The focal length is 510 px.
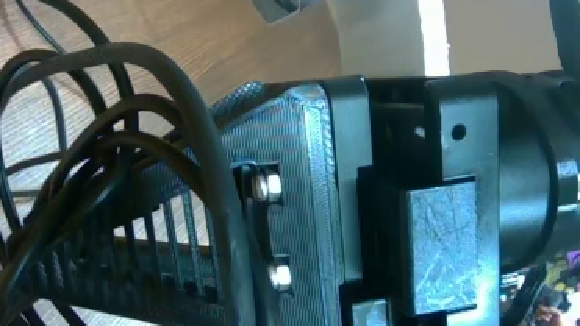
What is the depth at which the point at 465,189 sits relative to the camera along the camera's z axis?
106 mm

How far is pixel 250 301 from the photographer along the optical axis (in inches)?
2.95

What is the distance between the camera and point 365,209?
0.114m

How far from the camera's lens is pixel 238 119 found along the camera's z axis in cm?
11.0

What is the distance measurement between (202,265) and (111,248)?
2.3 cm

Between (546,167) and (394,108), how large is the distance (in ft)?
0.161

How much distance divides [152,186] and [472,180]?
0.071 metres

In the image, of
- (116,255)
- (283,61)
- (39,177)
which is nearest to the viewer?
(116,255)

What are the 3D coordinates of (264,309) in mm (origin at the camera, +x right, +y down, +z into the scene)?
(-4, 23, 77)

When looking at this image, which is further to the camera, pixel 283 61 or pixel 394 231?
pixel 283 61

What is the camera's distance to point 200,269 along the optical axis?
0.391ft

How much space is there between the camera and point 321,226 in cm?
11.1

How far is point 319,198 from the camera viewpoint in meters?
0.110

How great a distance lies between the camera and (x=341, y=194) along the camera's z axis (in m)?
0.112

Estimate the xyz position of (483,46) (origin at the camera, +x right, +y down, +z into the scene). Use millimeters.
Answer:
(295, -178, 802)

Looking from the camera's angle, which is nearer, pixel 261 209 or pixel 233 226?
pixel 233 226

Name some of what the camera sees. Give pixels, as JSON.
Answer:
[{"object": "cables", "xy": [25, 172]}]

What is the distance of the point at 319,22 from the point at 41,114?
1.844 feet
